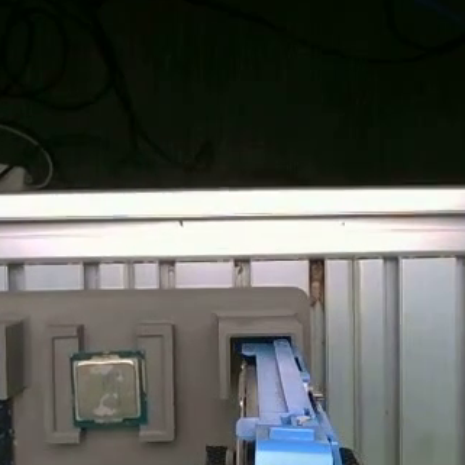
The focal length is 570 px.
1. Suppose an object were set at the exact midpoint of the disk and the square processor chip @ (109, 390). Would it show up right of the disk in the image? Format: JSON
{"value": "no"}
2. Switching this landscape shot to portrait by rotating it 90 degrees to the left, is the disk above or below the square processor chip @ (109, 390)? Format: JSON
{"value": "above"}
